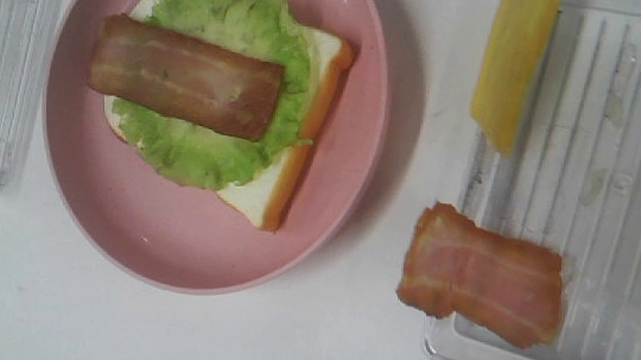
Direction in the image for moving the strip to the plate located at column 171, row 234? Answer up or down.
Down.
the move from the bread located at column 261, row 199 to the plate located at column 171, row 234 in camera left/right, up/down, forward/back?
Left by 0.058 m, down by 0.017 m, forward by 0.034 m.
Quick one: the strip narrower than 0.06 m?
Yes.
Right or left: which way would the strip need to move to be horizontally centred in the frame?
Right.
